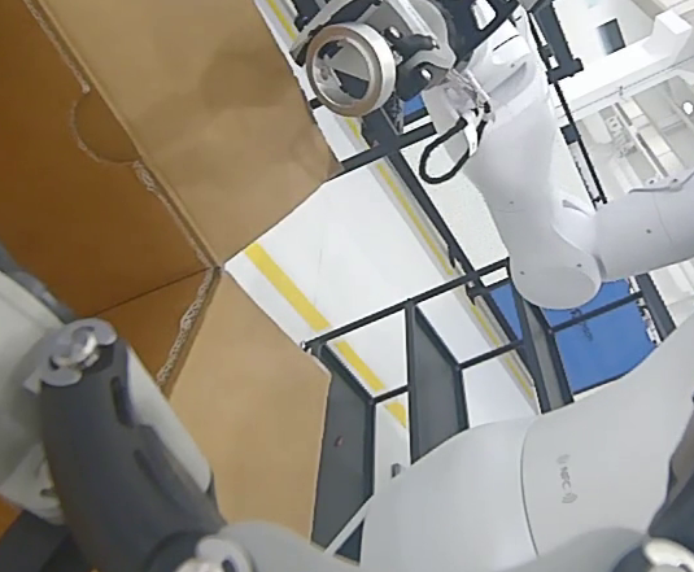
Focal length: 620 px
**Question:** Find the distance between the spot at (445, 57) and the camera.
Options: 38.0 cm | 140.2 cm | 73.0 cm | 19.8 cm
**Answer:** 38.0 cm

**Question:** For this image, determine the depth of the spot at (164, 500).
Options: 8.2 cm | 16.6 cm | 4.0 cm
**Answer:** 8.2 cm

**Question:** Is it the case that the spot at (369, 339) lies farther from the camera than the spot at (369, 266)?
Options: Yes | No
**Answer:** No

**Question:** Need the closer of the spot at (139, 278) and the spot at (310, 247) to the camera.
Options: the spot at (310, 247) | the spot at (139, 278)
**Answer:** the spot at (139, 278)

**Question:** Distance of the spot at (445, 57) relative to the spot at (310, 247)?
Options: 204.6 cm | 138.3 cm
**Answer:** 204.6 cm

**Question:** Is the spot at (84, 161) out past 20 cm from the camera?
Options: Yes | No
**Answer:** Yes

